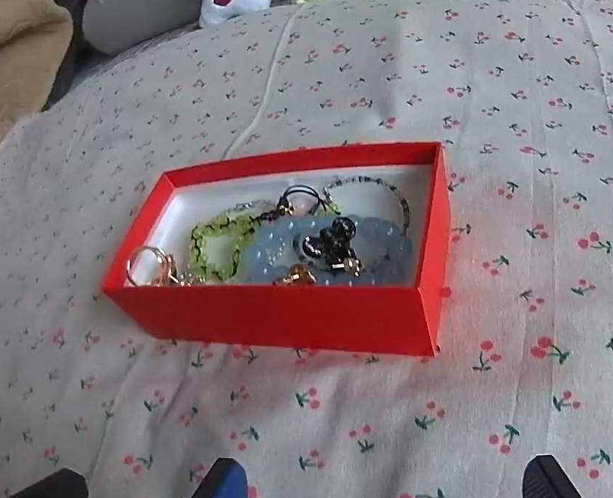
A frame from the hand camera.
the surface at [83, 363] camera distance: 269 millimetres
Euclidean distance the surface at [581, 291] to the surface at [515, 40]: 256 millimetres
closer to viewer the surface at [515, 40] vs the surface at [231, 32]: The surface at [515, 40]
